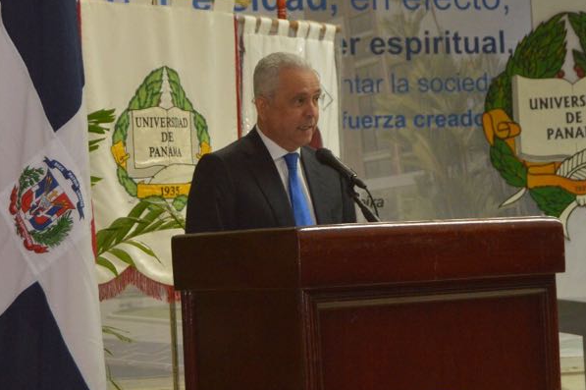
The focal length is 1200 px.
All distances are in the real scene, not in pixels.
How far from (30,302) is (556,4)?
6.68 meters

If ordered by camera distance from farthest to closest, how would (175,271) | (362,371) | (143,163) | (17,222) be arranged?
(143,163) > (17,222) > (175,271) > (362,371)

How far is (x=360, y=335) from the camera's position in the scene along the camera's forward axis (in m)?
1.79

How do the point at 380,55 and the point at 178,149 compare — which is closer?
the point at 178,149

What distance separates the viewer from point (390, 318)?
71.5 inches

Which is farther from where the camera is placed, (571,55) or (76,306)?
(571,55)

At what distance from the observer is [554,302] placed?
1926mm

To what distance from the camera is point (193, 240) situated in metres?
2.06

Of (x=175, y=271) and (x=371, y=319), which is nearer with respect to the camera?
(x=371, y=319)

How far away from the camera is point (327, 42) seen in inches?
237

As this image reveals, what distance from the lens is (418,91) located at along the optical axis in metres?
8.67

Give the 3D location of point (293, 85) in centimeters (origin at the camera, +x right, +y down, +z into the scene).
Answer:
(0, -29, 320)

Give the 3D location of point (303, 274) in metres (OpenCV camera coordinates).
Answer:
(0.02, 0.12, 1.75)

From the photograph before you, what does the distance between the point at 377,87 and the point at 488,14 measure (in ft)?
3.21

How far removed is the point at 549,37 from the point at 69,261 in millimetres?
6543

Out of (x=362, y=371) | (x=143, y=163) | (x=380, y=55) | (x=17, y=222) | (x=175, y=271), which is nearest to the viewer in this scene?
(x=362, y=371)

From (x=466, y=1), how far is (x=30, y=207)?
21.1 feet

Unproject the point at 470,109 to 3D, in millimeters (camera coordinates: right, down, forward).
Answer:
(1282, -617, 8707)

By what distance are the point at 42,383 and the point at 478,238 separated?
1255 millimetres

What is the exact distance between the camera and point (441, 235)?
184cm

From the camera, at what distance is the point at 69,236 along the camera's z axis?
8.90ft

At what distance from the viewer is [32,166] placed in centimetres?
272

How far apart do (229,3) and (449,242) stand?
3904 mm
